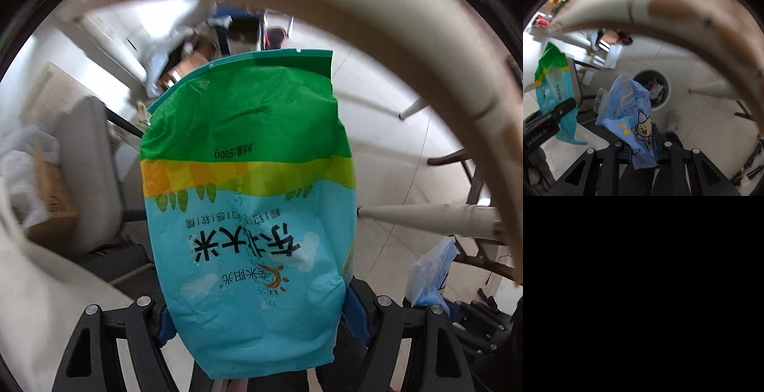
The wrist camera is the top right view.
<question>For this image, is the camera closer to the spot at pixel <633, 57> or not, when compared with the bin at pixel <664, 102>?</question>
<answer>No</answer>
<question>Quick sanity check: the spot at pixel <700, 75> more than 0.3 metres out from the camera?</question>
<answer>Yes</answer>
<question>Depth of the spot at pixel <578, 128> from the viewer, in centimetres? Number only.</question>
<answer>48.3</answer>
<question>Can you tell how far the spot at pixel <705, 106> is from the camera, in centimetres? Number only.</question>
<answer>66.4</answer>
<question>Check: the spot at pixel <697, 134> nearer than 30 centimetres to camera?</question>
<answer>No</answer>
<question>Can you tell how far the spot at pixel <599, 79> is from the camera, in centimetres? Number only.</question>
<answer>87.7</answer>
